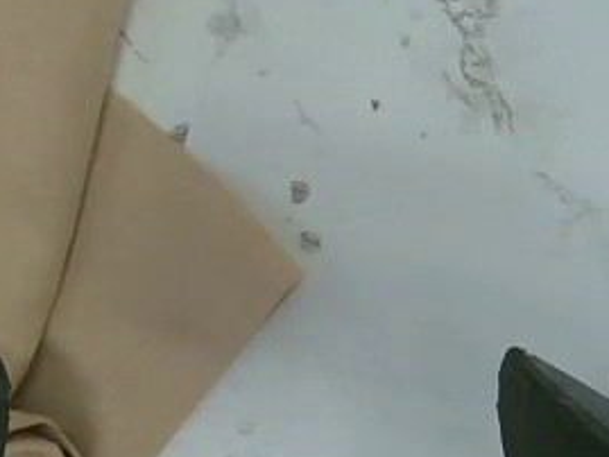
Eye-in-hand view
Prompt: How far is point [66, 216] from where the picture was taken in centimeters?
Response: 23.0cm

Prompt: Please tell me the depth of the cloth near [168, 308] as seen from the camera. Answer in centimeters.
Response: 22.8cm

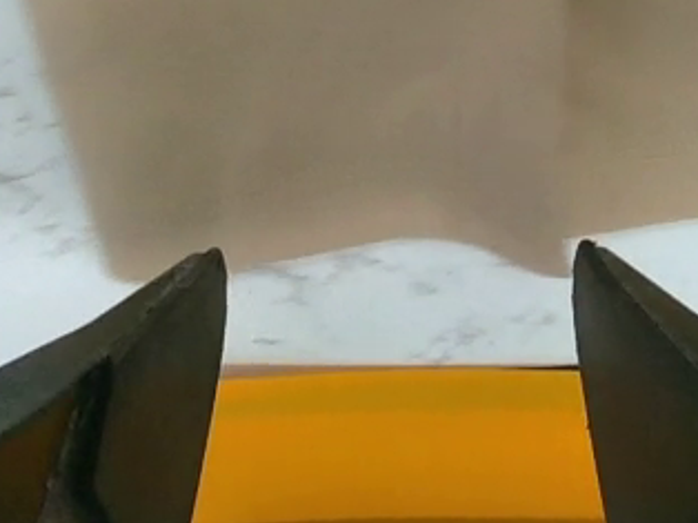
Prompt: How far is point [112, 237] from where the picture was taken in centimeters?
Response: 26.1cm

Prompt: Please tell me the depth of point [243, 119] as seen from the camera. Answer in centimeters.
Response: 22.5cm

